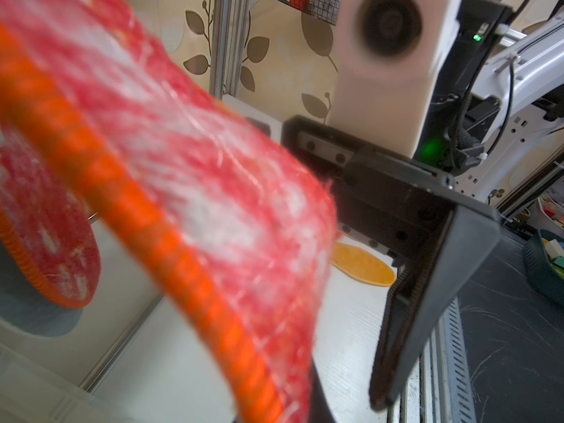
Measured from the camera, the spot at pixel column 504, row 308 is 0.516 meters away.
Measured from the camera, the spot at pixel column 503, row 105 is 0.216 meters away.
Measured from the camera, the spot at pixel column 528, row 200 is 0.670 meters away.
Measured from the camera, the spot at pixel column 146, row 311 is 0.319 meters away.
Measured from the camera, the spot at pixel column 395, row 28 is 0.086 meters away.
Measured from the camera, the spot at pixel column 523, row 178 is 0.674 meters away.
